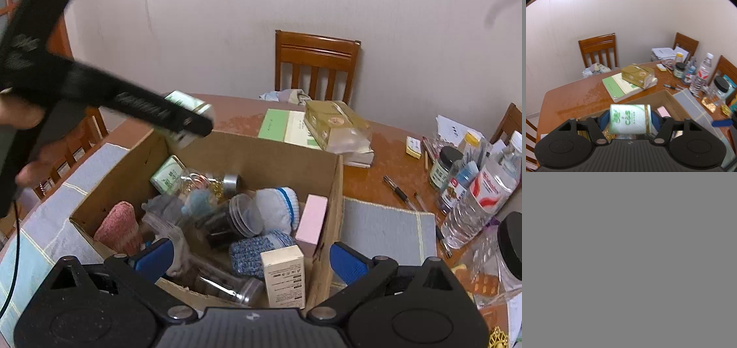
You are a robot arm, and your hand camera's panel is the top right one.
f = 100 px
what length is the gold pack at x=638, y=75
Answer:
14cm
Set the gripper width for the gold pack at x=638, y=75: how wide is it?
Answer:
9cm
checking depth order, the brown bench at x=578, y=95 or the cardboard box at x=677, y=106 nearer the camera?
Answer:
the cardboard box
